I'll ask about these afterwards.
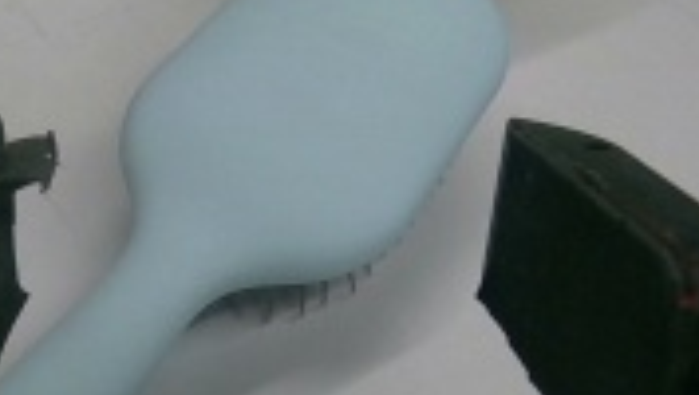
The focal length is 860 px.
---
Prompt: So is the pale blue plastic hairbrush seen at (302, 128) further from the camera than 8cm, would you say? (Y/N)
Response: Y

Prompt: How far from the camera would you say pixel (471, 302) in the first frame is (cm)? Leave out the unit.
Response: 22.3

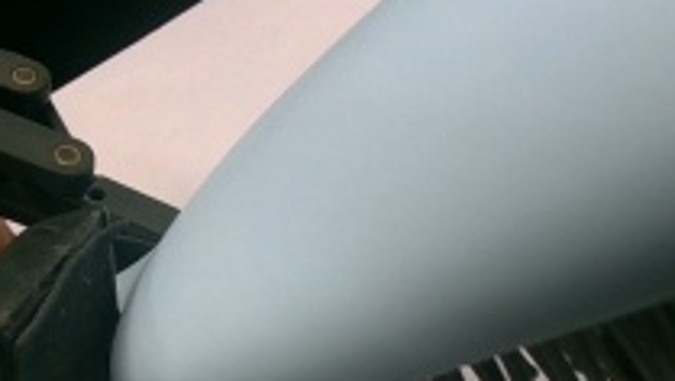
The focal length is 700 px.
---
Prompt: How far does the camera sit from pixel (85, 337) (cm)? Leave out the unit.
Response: 8.4

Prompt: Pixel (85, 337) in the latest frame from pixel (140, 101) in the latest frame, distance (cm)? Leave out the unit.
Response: 34.2

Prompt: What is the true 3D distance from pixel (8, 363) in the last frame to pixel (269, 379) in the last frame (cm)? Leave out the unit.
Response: 2.7

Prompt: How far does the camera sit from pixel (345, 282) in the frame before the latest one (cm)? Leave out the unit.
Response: 21.8

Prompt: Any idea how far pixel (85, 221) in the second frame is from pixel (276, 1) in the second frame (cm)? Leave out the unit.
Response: 39.7

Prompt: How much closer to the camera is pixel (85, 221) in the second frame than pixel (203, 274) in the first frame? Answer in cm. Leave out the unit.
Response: 8.2

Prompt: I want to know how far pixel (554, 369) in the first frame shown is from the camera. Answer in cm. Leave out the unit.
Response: 10.0

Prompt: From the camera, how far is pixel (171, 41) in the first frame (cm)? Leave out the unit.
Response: 26.4

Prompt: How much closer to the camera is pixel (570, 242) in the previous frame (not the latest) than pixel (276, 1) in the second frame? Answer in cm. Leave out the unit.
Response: 36.9

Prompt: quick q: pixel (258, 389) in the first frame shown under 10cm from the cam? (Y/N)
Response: N

